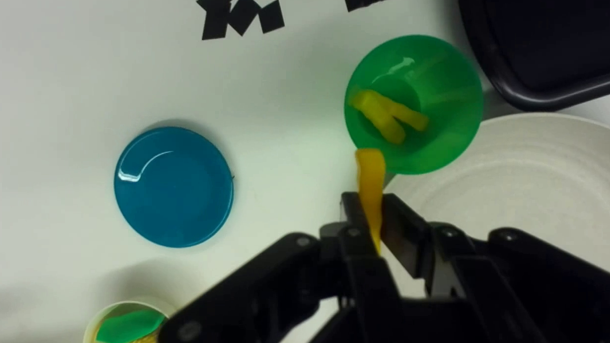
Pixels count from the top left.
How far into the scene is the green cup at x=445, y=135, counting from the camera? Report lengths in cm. 23 cm
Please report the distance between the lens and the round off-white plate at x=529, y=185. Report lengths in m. 0.28 m
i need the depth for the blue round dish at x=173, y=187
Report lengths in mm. 294 mm
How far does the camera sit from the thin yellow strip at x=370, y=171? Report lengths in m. 0.17 m
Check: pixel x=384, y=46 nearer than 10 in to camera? yes
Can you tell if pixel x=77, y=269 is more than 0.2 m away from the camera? yes
